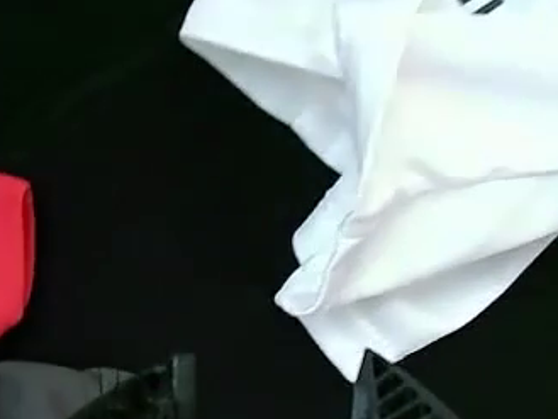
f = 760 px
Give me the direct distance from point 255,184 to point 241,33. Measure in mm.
roughly 48 millimeters
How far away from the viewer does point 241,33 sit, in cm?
roughly 24.1 centimeters
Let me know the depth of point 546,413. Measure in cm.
roughly 24.9 centimeters
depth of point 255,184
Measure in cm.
roughly 25.7 centimeters
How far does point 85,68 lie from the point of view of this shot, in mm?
roughly 262 millimeters
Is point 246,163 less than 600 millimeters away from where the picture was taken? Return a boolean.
true
